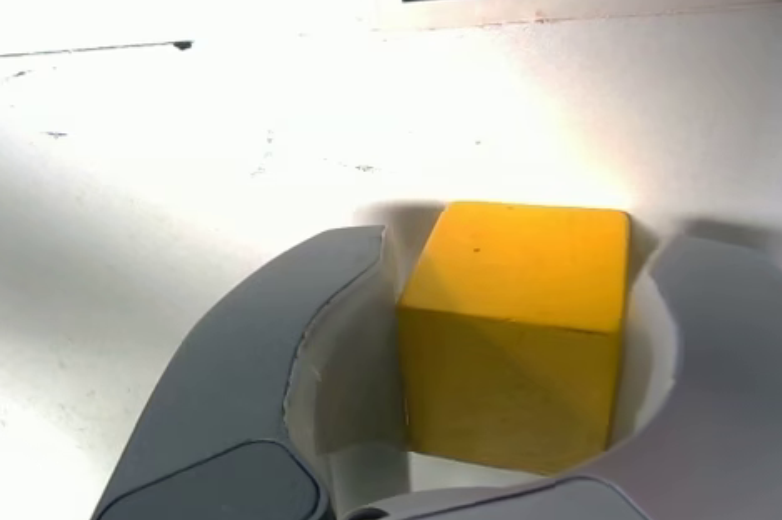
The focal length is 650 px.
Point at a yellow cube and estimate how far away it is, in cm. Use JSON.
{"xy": [512, 307], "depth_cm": 11.2}
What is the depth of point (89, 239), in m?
0.193
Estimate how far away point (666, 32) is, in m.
0.113
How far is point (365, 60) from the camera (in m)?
0.133
